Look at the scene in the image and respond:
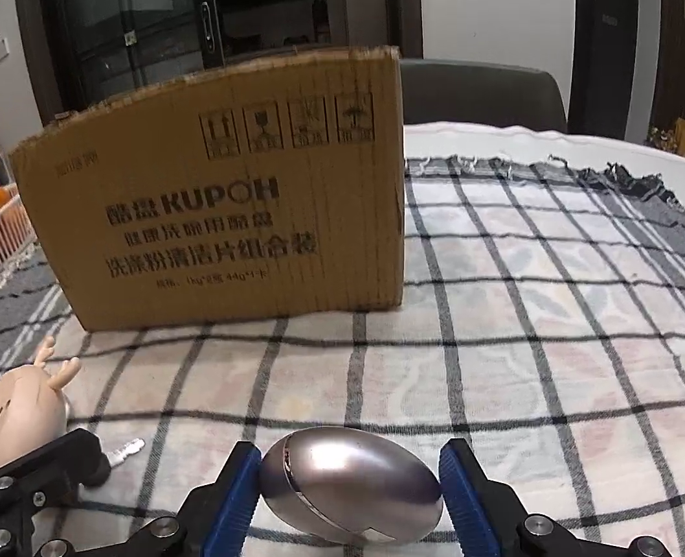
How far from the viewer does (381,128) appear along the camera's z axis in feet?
0.584

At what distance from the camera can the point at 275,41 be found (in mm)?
3105

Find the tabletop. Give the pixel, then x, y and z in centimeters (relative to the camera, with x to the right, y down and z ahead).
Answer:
(603, 419), at (13.8, 6.8, 16.8)

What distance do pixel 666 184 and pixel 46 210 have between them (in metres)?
0.712

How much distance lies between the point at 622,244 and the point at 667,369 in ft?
0.513

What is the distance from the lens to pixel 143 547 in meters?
0.060

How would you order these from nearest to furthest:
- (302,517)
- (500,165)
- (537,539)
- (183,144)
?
(537,539) → (302,517) → (183,144) → (500,165)

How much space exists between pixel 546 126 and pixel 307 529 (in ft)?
2.506

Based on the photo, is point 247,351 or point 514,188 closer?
point 247,351

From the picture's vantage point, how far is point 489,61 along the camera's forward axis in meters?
1.237

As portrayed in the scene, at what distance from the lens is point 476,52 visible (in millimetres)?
1222

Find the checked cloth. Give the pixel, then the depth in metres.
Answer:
(570, 367), 0.199 metres

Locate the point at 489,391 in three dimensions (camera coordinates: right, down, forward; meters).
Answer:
(0.077, 0.057, 0.193)

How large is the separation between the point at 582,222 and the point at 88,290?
16.45 inches

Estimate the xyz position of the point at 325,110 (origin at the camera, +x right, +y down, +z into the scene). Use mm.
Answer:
(-8, -78, 173)

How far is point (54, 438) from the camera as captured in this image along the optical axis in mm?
108

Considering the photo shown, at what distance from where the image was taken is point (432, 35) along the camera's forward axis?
119.8cm

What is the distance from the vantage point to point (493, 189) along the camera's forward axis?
39.6 cm

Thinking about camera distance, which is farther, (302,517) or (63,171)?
(63,171)
